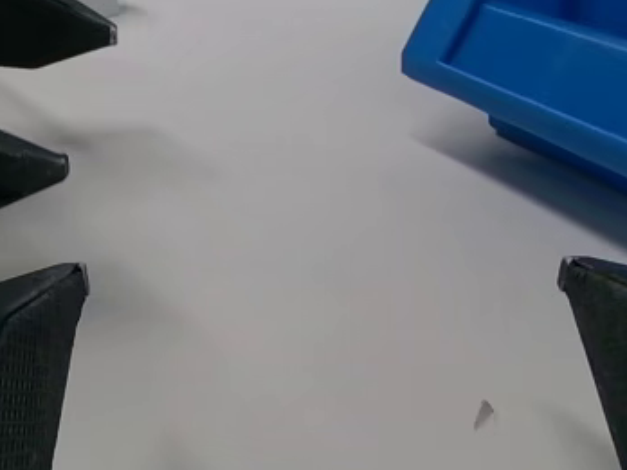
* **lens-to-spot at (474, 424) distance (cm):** 14.1
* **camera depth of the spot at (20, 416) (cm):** 7.4
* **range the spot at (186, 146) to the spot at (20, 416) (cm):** 17.2
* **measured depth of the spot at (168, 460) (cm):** 13.8
